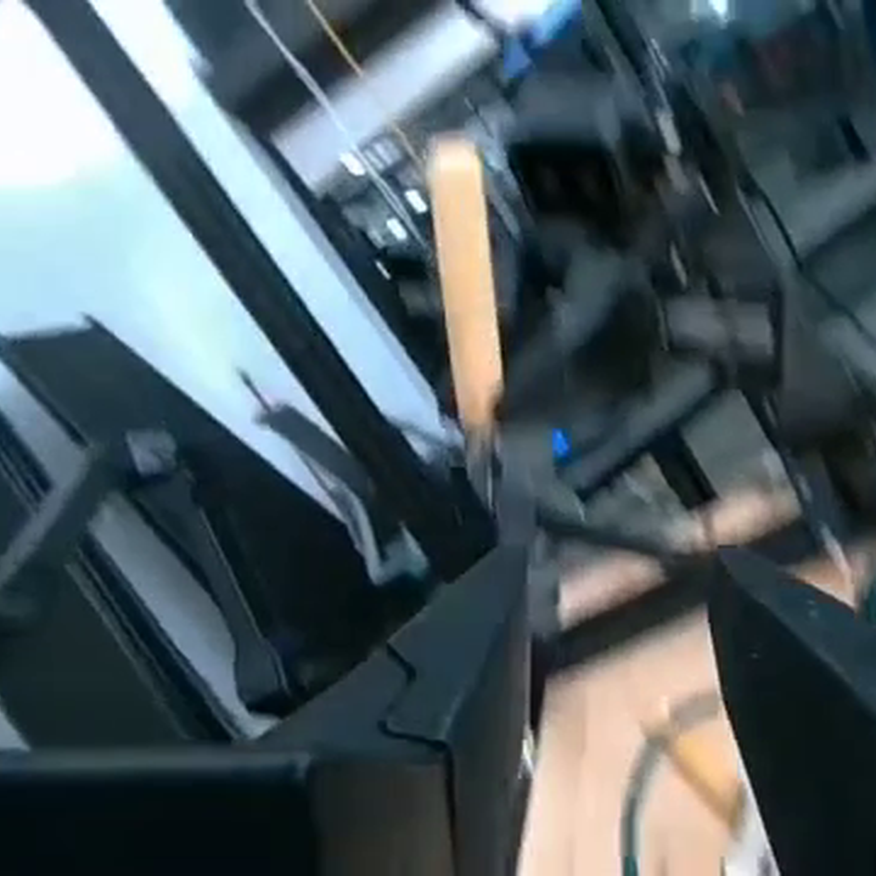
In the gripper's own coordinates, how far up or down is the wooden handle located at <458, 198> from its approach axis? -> Move 4.0 cm up.
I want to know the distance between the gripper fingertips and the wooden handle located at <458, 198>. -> That's about 16.7 cm.
